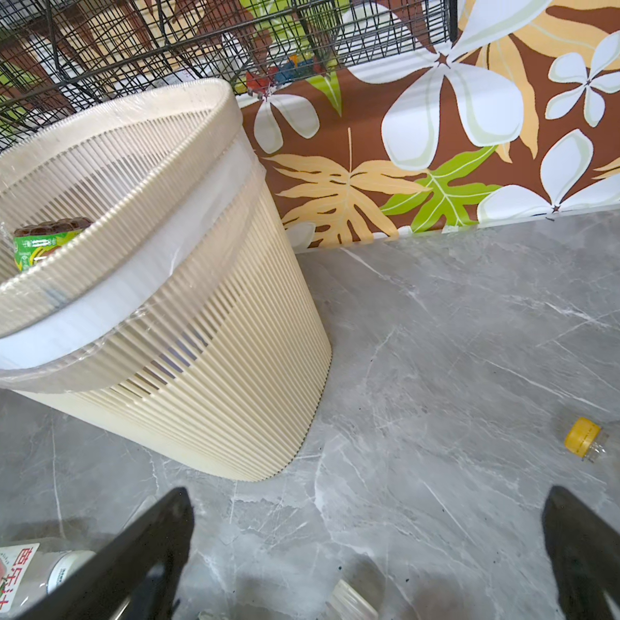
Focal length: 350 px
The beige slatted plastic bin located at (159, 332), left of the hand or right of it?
For the beige slatted plastic bin located at (159, 332), it's left.
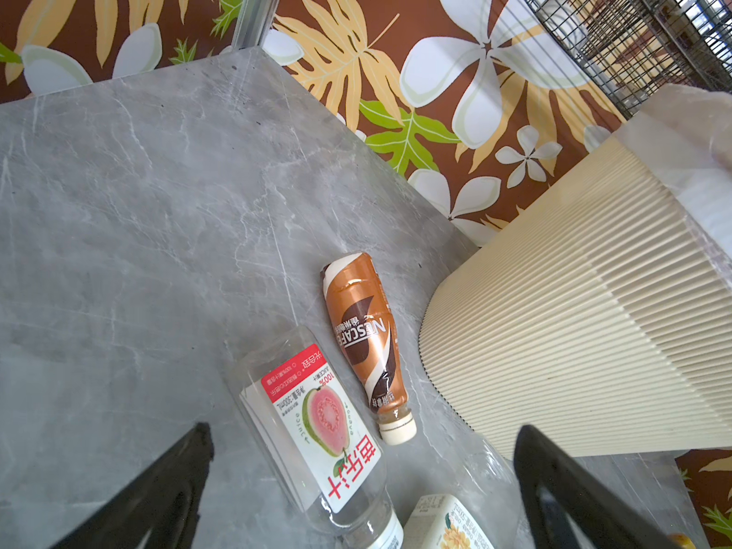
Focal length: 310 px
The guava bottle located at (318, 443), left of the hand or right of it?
For the guava bottle located at (318, 443), it's left.
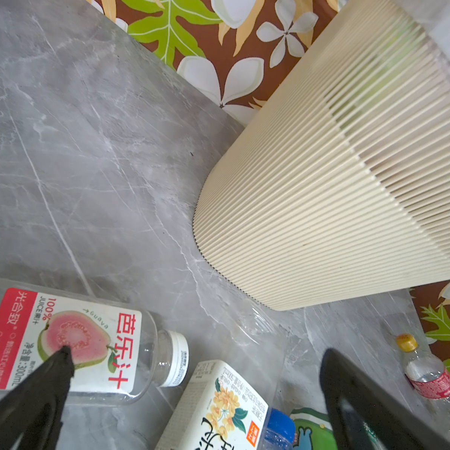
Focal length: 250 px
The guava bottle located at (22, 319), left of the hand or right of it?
For the guava bottle located at (22, 319), it's left.
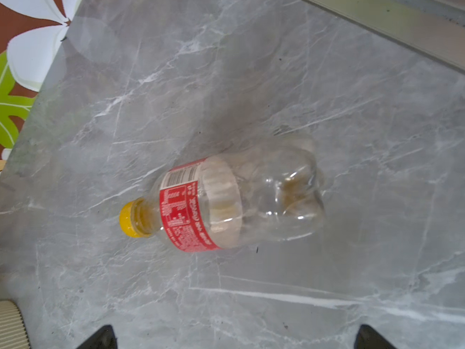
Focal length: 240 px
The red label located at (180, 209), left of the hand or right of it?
For the red label located at (180, 209), it's left.
